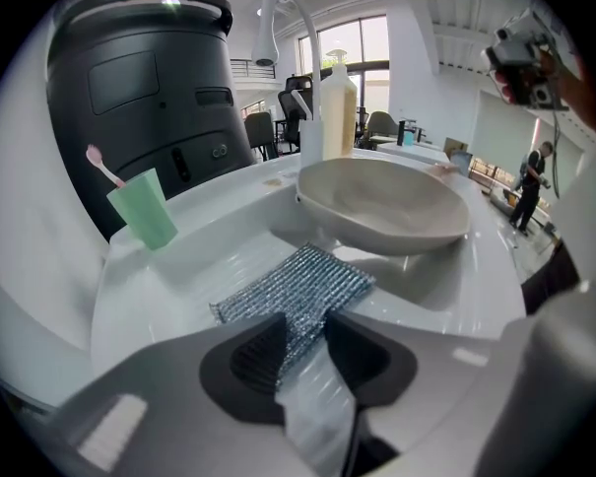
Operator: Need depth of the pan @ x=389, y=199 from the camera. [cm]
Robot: 32.2cm.
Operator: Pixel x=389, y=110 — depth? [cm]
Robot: 290.4cm.
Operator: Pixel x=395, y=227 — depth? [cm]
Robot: 27.5cm.
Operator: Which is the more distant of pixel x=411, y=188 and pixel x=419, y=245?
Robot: Pixel x=411, y=188.
